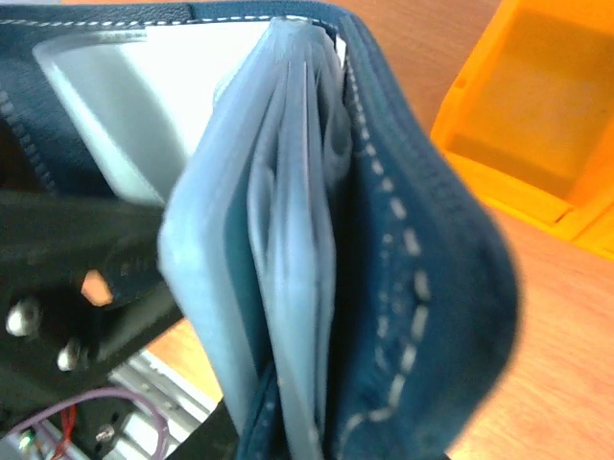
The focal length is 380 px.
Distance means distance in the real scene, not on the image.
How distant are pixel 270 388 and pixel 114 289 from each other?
5.9 cm

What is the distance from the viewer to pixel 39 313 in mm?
95

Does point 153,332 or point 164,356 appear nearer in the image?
point 153,332

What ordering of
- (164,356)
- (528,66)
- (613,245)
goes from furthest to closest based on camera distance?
(164,356), (528,66), (613,245)

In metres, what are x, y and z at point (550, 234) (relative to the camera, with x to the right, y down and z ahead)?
(0.194, 0.006, 0.296)

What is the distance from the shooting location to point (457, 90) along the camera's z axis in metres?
0.247

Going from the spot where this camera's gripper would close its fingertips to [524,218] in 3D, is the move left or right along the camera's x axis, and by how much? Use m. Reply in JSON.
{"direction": "right", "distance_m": 0.161}

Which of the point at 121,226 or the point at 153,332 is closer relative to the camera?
the point at 121,226

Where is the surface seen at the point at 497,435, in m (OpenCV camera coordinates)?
(0.151, 0.164, 0.293)

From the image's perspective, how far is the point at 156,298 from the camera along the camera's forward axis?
108mm

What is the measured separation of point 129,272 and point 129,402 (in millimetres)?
339

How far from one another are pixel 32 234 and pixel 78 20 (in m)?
0.094

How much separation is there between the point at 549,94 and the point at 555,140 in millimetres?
39

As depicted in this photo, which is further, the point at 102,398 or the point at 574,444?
the point at 102,398

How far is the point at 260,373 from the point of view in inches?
2.62

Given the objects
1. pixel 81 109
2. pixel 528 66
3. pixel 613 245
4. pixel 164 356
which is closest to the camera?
pixel 81 109

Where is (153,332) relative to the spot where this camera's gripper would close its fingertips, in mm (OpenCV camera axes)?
(-45, -3, 15)

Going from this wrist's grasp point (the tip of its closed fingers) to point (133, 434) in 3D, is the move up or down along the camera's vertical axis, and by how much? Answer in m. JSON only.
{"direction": "down", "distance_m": 0.170}

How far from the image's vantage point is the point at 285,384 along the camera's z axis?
6.1cm

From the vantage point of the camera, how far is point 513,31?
312mm

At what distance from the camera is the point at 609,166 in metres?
0.244

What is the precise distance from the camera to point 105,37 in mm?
130

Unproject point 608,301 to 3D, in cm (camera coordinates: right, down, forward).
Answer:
(23.0, 5.6, 28.2)

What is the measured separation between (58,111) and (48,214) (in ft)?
0.242

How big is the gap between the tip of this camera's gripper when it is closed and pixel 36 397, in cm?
7.8

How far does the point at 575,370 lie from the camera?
28.4 centimetres

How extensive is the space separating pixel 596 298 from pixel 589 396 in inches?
2.88
